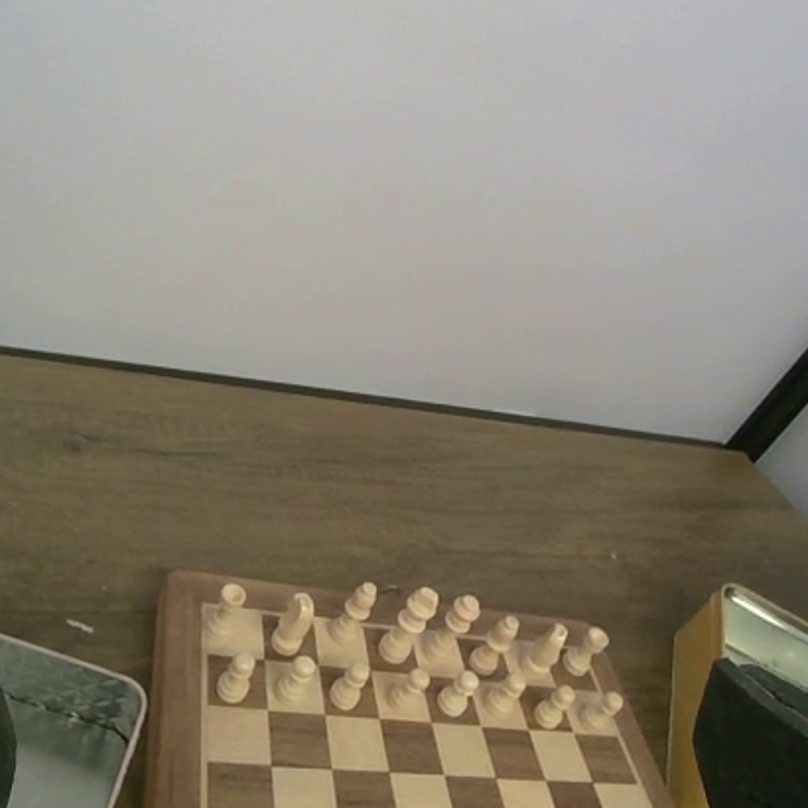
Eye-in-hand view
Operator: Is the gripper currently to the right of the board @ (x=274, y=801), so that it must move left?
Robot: Yes
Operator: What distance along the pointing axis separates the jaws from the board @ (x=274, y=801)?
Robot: 18.3 centimetres
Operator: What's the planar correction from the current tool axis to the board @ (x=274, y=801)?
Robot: 3.6 centimetres to the left and 23.6 centimetres down
